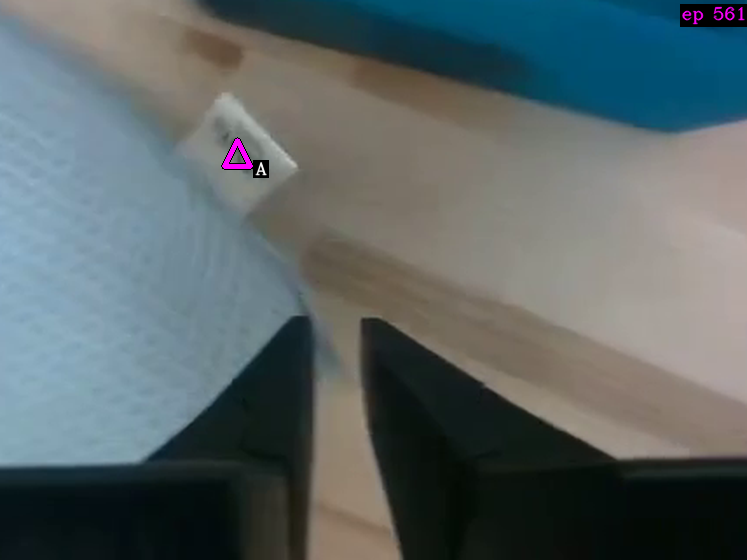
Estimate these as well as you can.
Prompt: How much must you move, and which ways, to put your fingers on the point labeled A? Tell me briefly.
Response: 29 millimeters left, 20 millimeters up and 84 millimeters forward, relative to the hand.

